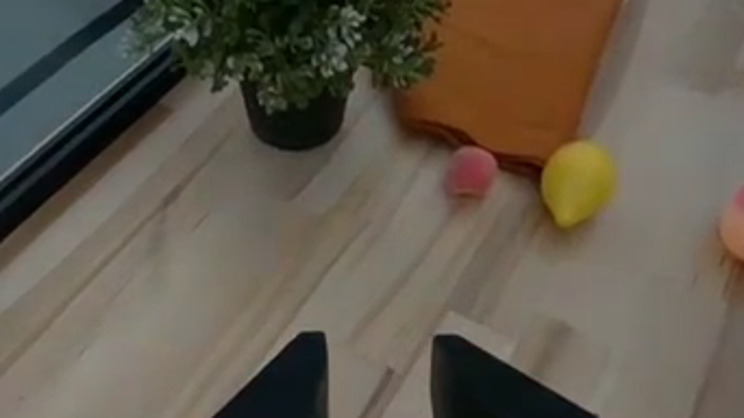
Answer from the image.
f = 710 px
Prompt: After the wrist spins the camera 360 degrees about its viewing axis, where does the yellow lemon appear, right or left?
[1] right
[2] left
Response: 1

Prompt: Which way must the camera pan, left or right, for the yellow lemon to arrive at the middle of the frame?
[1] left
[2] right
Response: 2

